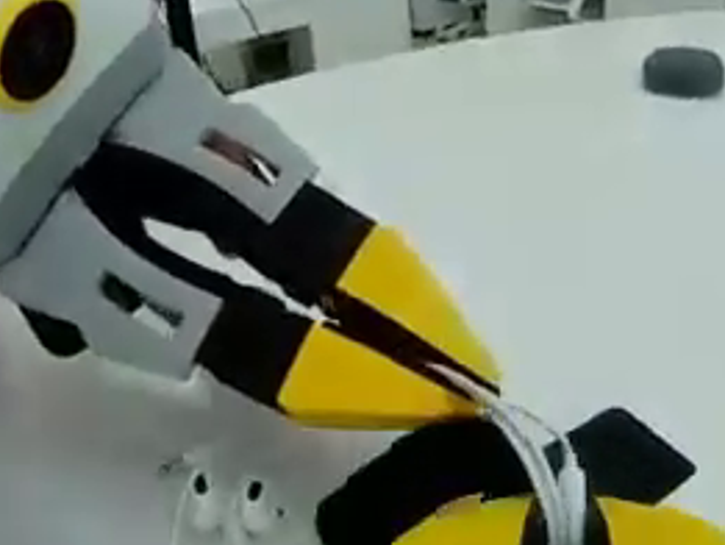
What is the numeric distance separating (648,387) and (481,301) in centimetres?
7.8

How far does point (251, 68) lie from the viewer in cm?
218.4

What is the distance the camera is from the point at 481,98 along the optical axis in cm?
47.6

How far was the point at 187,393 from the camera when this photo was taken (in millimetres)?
214

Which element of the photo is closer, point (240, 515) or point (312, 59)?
point (240, 515)

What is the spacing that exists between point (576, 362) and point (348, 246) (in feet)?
0.312

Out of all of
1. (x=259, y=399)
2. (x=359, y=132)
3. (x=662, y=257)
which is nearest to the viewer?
(x=259, y=399)

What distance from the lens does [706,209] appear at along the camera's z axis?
263mm

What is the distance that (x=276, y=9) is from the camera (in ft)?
6.299

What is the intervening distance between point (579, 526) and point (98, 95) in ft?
0.487

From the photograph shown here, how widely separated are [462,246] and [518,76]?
33.0cm

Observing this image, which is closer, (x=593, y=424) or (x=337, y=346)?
(x=337, y=346)

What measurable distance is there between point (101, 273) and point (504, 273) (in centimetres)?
16.6

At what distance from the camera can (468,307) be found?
230mm

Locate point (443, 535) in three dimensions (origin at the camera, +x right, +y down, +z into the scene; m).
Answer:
(0.012, 0.048, 0.099)

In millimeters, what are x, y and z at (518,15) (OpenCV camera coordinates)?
(849, -1535, 3175)

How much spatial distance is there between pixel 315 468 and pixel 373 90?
44.2 cm

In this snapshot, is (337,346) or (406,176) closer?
(337,346)

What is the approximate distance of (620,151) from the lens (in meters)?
0.343

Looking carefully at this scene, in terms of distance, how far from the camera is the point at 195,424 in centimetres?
20.0

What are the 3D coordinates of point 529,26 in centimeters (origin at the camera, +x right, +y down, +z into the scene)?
(90.8, -145.1, 313.6)

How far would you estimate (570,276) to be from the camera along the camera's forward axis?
235mm

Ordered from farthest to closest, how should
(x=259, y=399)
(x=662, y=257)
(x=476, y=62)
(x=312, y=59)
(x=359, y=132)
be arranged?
(x=312, y=59), (x=476, y=62), (x=359, y=132), (x=662, y=257), (x=259, y=399)
